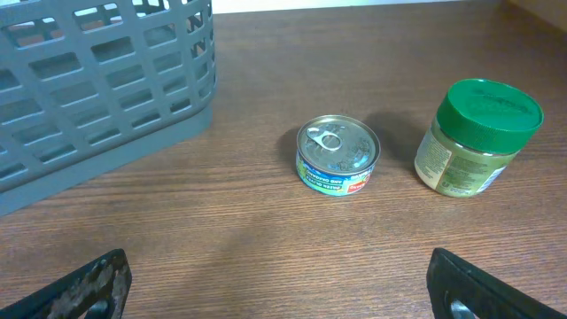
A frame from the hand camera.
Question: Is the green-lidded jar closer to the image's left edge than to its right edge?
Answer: no

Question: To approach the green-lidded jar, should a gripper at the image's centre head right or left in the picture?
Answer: right

